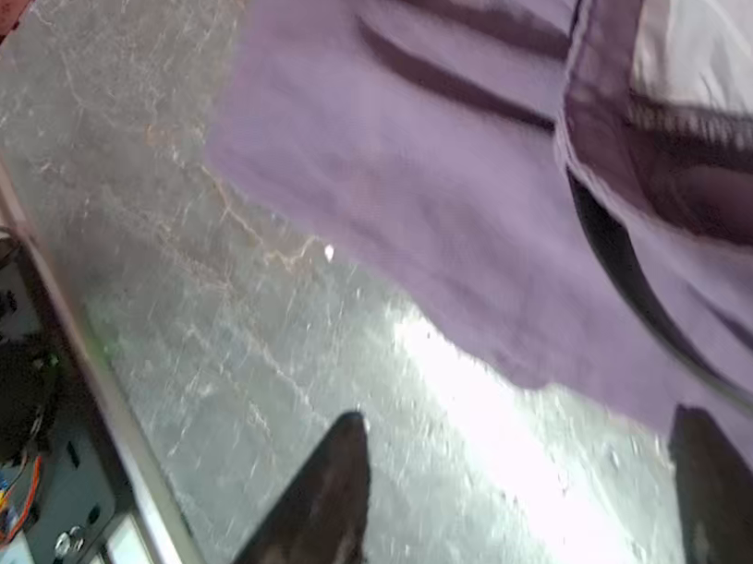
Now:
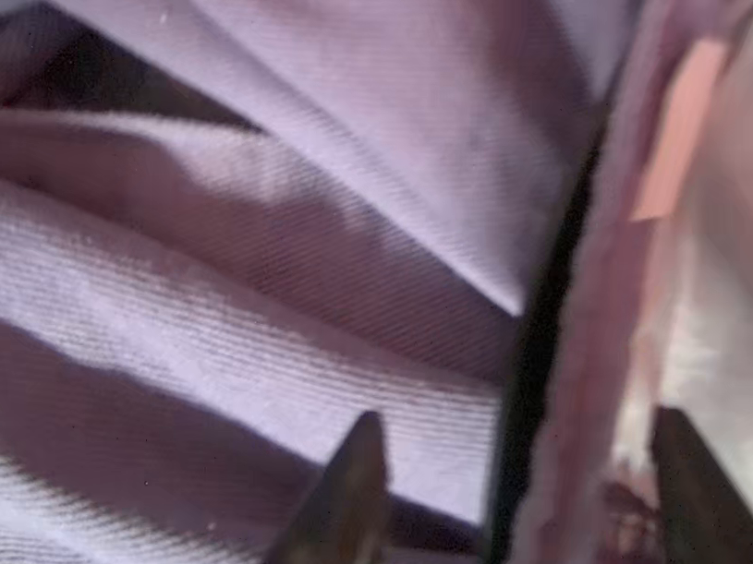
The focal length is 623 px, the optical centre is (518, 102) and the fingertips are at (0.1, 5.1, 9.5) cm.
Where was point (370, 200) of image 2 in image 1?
[524, 4]
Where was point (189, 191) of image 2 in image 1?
[451, 5]
